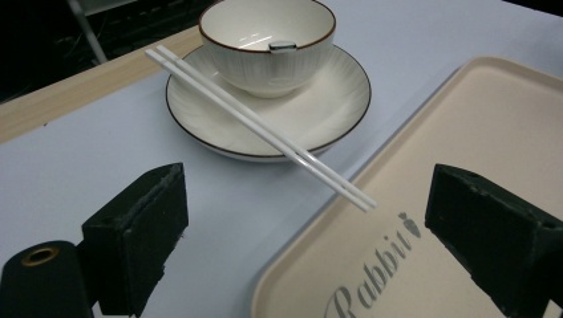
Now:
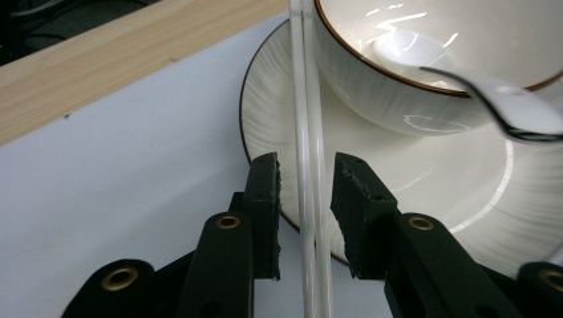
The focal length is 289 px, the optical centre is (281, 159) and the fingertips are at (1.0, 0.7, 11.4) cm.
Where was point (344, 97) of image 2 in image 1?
[233, 83]
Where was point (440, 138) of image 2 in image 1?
[302, 96]
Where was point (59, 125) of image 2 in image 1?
[39, 131]
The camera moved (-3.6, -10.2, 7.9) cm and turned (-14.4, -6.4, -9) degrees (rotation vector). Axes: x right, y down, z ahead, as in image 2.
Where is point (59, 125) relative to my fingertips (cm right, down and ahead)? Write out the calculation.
Match in image 1: (39, 131)
Lens distortion: small
Corrected for the turn = (39, 131) rotated by (14.4, 6.4, 9) degrees = (87, 24)
Parallax in y = 24 − 125 = -101 px
Pixels from centre = 24 − 159 = -135 px
Depth = (focal length × move down − pixels from centre × move ahead) ÷ parallax = (289 × (-10.2) − (-135) × 7.9) ÷ (-101) = (-2947.8 − (-1066.5)) ÷ (-101) = -1881.3 ÷ (-101) = 18.6 cm
Right of the camera ≈ -14.5 cm
Down from the camera ≈ -2.2 cm
From the fingertips = (right, down, depth) − fingertips = (-14.5, -2.2, 18.6) − (1.0, 0.7, 11.4) = (-15.5, -2.9, 7.2) cm
Would the fingertips close on that exact spot? no
